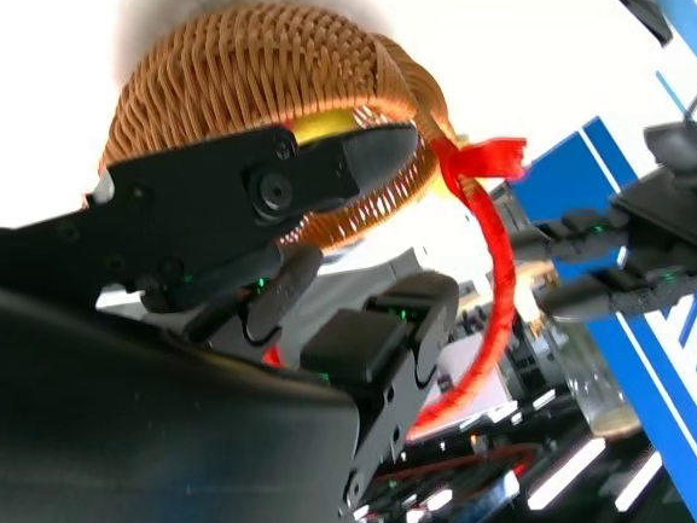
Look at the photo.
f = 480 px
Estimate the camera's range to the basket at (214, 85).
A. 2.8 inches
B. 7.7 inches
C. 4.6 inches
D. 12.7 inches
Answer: B.
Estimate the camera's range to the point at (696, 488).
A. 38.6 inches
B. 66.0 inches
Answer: A.
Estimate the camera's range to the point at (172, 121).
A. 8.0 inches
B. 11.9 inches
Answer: A.
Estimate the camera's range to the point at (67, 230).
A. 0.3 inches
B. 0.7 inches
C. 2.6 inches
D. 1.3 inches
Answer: C.
